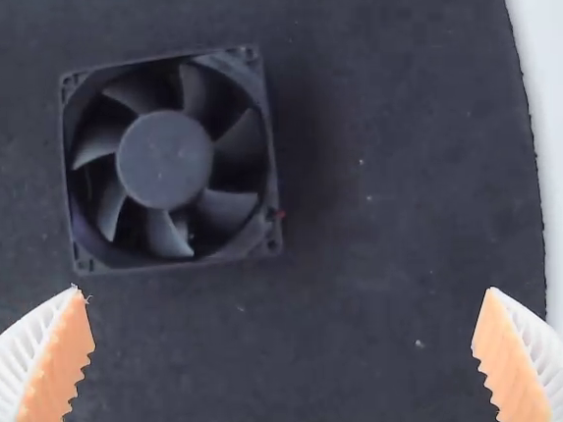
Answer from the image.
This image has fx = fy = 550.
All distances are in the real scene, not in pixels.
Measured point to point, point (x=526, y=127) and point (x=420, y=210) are 3 inches apart.
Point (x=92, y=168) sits 9 inches from the camera.
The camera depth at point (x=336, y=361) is 10 inches.
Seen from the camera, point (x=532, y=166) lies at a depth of 10 inches.
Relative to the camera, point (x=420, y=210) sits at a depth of 10 inches.
